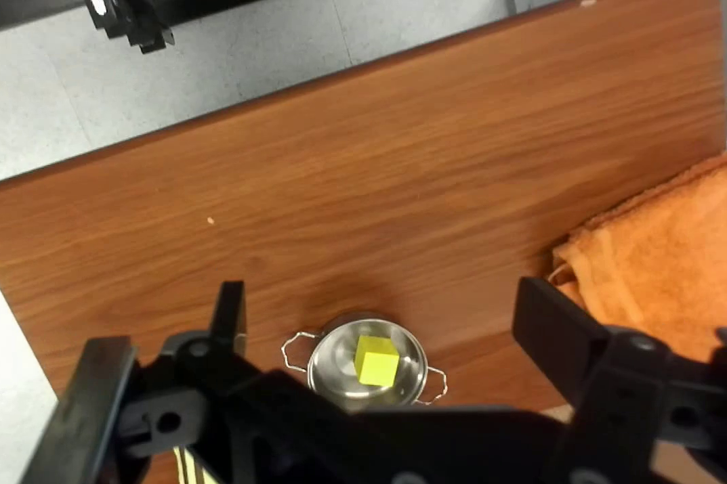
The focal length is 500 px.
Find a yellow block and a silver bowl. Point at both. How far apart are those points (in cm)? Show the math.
Yellow block: at (377, 362), depth ≈ 42.0 cm
Silver bowl: at (331, 363), depth ≈ 44.9 cm
Difference across the image ≈ 3.7 cm
Depth difference = 44.9 − 42.0 = 2.9 cm
Distance = √(difference across the image² + depth difference²) = √(3.7² + 2.9²) = 4.7 cm
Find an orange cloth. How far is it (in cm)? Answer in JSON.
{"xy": [666, 257], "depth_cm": 39.3}
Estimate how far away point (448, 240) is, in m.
0.418
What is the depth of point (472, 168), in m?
0.401
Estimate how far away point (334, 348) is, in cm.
44.4
